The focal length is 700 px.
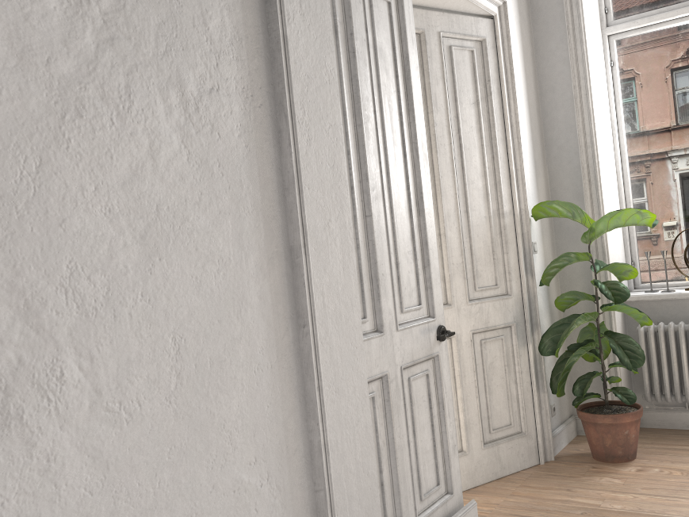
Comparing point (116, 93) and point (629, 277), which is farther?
point (629, 277)

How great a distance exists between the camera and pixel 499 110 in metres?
4.36

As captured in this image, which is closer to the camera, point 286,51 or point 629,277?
point 286,51

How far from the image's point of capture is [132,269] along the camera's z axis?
1923 mm

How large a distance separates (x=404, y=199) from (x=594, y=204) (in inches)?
81.4

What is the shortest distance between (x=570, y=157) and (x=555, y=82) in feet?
1.76

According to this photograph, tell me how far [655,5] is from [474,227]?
2292 millimetres

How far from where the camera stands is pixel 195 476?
2046mm

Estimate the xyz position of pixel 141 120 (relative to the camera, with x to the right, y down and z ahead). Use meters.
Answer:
(-0.57, -0.39, 1.99)

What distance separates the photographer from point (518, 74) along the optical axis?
183 inches

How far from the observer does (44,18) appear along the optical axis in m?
1.76

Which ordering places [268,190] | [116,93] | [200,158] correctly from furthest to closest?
1. [268,190]
2. [200,158]
3. [116,93]

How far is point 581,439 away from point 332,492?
111 inches

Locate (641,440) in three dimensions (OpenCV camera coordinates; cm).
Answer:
(197, 121, 465)

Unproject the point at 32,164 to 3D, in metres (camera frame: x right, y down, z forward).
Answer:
(-0.75, -0.23, 1.70)

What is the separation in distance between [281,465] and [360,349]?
2.04 feet

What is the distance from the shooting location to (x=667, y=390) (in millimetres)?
4684

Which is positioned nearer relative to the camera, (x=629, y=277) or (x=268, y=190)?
(x=268, y=190)

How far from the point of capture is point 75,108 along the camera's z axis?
1817mm

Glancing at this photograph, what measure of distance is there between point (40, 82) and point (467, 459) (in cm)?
317

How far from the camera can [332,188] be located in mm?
2744

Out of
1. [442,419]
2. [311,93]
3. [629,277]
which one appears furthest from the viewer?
[629,277]

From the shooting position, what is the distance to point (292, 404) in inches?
95.7
